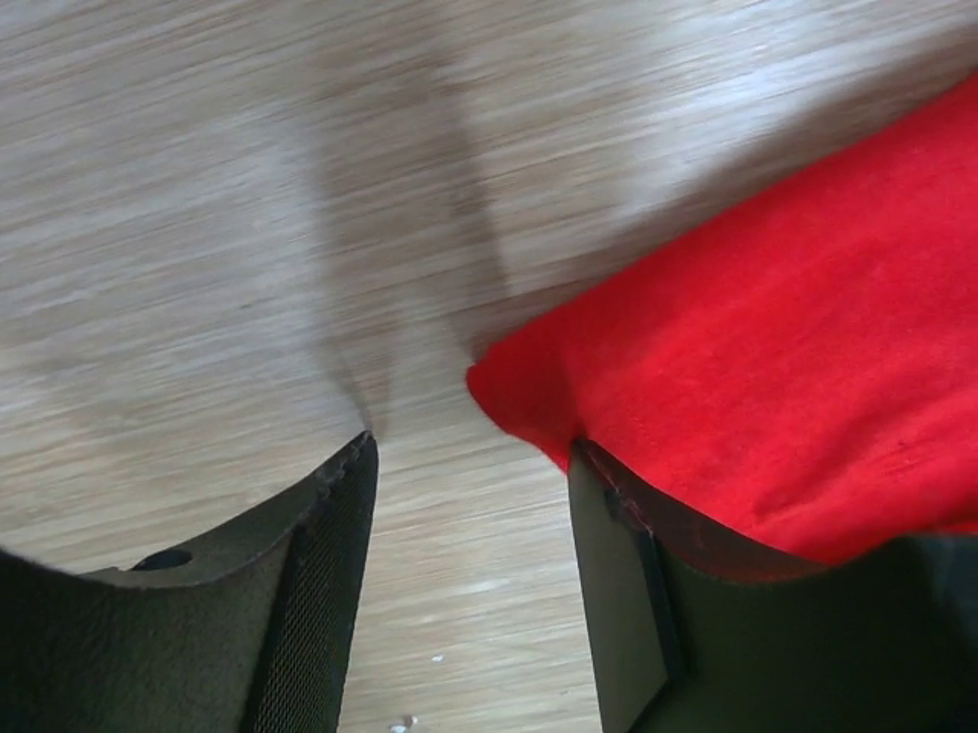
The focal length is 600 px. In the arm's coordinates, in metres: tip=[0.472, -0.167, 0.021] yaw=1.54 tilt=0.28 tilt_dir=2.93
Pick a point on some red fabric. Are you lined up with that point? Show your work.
Red fabric: at (775, 367)
Spot straight below the gripper: (476, 431)
Error right in the image ≈ 0.069 m
Error up in the image ≈ 0.022 m
Image right, in the arm's axes = (cos(yaw), sin(yaw)) = (cos(1.54), sin(1.54)) = (0.031, 1.000)
Image up, in the arm's axes = (-sin(yaw), cos(yaw)) = (-1.000, 0.031)
Move = error right × image right + error up × image up = 0.069 × (0.031, 1.000) + 0.022 × (-1.000, 0.031) = (-0.020, 0.070) m
Target = tip + move = (0.472, -0.167) + (-0.020, 0.070) = (0.452, -0.097) m
Distance to move = √((-0.020)² + 0.070²) = 0.073 m
Lined up (within 0.02 m)? 0.073 ≥ 0.02, so no
